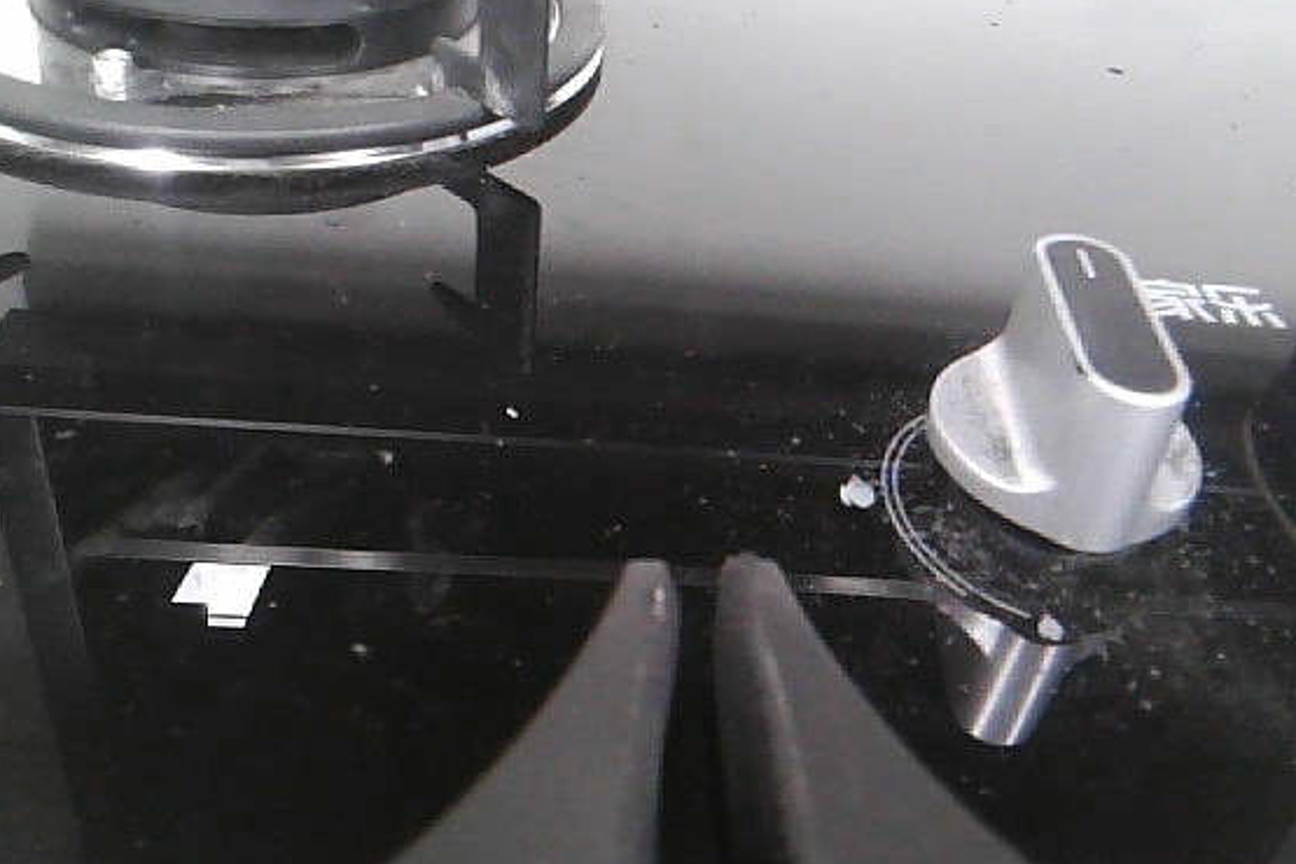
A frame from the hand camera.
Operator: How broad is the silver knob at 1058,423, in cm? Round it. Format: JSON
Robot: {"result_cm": 4}
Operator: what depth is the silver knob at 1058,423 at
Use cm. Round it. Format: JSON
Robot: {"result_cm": 17}
